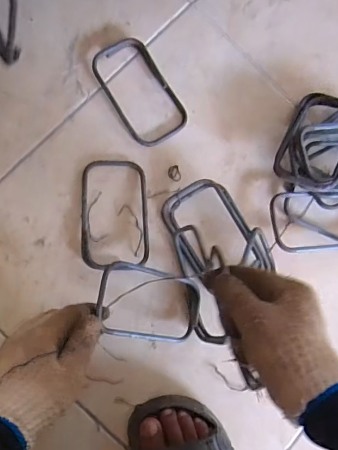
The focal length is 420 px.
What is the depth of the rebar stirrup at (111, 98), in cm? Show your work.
Edge pixels: (109, 46), (168, 138)
Actual span: about 14.6 cm
Span in pixels = sqrt((168 - 109)^2 + (138 - 46)^2) = 109 px
Depth = focal length * actual span / span in pixels = 420 * 14.6 / 109 = 56.3 cm
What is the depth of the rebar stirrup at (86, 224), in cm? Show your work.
Edge pixels: (103, 160), (103, 270)
Actual span: about 14.0 cm
Span in pixels = 270 - 160 = 110 px
Depth = focal length * actual span / span in pixels = 420 * 14.0 / 110 = 53.5 cm
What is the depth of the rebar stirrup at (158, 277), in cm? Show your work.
Edge pixels: (96, 303), (199, 303)
Actual span: about 12.1 cm
Span in pixels = 199 - 96 = 103 px
Depth = focal length * actual span / span in pixels = 420 * 12.1 / 103 = 49.3 cm
